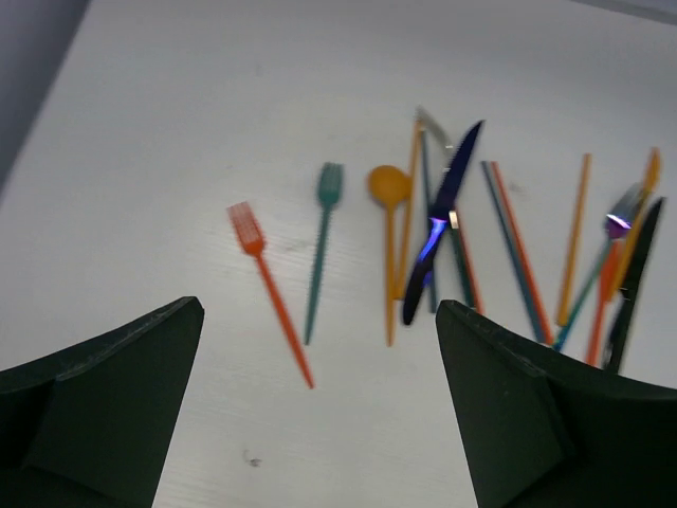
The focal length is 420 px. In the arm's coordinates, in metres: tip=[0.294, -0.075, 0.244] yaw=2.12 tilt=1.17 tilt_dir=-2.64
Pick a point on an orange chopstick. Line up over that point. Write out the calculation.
Orange chopstick: at (494, 164)
Where the gripper would land: (301, 350)
Offset right in the picture ≈ 0.193 m
Offset up in the picture ≈ 0.187 m
Picture right, in the arm's axes = (cos(yaw), sin(yaw)) = (cos(2.12), sin(2.12)) = (-0.522, 0.853)
Picture up, in the arm's axes = (-sin(yaw), cos(yaw)) = (-0.853, -0.522)
Move = offset right * picture right + offset up * picture up = 0.193 * (-0.522, 0.853) + 0.187 * (-0.853, -0.522) = (-0.260, 0.067) m
Goal = tip + move = (0.294, -0.075) + (-0.260, 0.067) = (0.034, -0.008) m
Length of the move = sqrt((-0.260)^2 + 0.067^2) = 0.268 m
Lined up before the move (within 0.02 m)? 0.268 >= 0.02, so no
